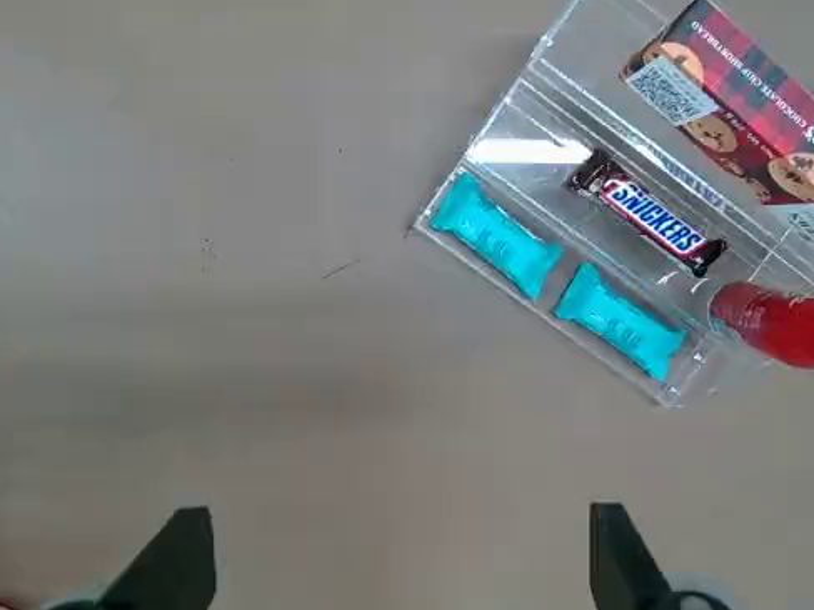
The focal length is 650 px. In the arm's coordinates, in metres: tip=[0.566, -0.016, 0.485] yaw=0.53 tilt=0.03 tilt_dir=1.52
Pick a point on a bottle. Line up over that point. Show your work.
Bottle: at (798, 329)
Spot straight below the gripper: (427, 293)
Error right in the picture ≈ 0.253 m
Error up in the picture ≈ -0.005 m
Picture right, in the arm's axes = (cos(yaw), sin(yaw)) = (cos(0.53), sin(0.53)) = (0.863, 0.506)
Picture up, in the arm's axes = (-sin(yaw), cos(yaw)) = (-0.506, 0.863)
Move = error right × picture right + error up × picture up = 0.253 × (0.863, 0.506) + (-0.005) × (-0.506, 0.863) = (0.221, 0.124) m
Target = tip + move = (0.566, -0.016) + (0.221, 0.124) = (0.787, 0.108) m
Distance to move = √(0.221² + 0.124²) = 0.253 m
Lined up already (within 0.02 m)? 0.253 ≥ 0.02, so no
